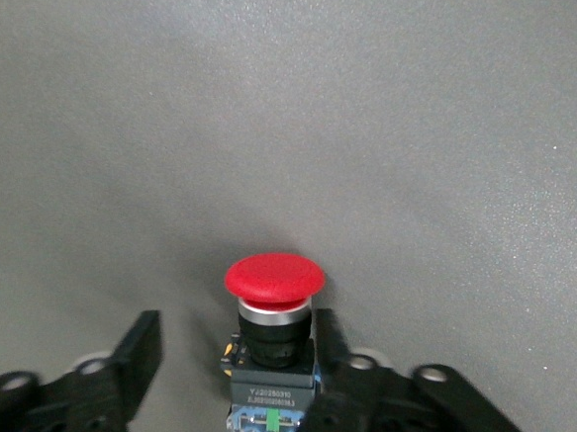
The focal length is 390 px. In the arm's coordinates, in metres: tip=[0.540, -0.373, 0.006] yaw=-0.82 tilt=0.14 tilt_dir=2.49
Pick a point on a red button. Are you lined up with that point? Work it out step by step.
Red button: pixel (274, 281)
Going straight down, the gripper lands at: (239, 343)
Error right in the picture ≈ 0.018 m
Error up in the picture ≈ 0.035 m
Picture right, in the arm's axes = (cos(yaw), sin(yaw)) = (cos(-0.82), sin(-0.82)) = (0.682, -0.731)
Picture up, in the arm's axes = (-sin(yaw), cos(yaw)) = (0.731, 0.682)
Move = error right × picture right + error up × picture up = 0.018 × (0.682, -0.731) + 0.035 × (0.731, 0.682) = (0.038, 0.011) m
Target = tip + move = (0.540, -0.373) + (0.038, 0.011) = (0.578, -0.362) m
Length of the move = √(0.038² + 0.011²) = 0.040 m
Lined up (within 0.02 m)? 0.040 ≥ 0.02, so no
